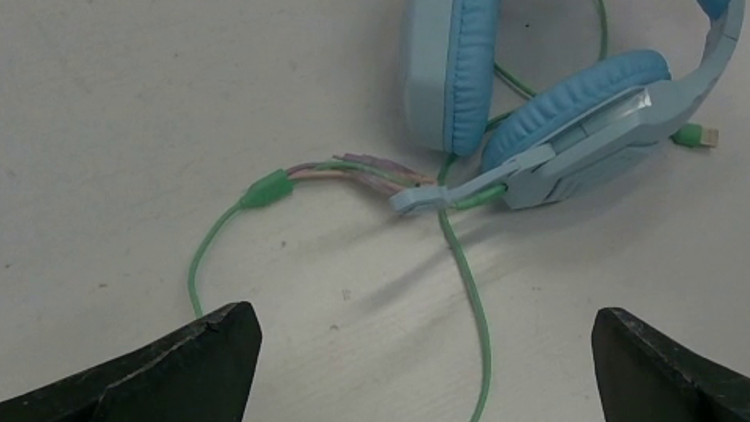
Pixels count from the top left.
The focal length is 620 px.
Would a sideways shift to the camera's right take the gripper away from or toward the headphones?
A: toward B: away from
A
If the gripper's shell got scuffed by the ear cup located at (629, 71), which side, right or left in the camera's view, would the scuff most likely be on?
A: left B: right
B
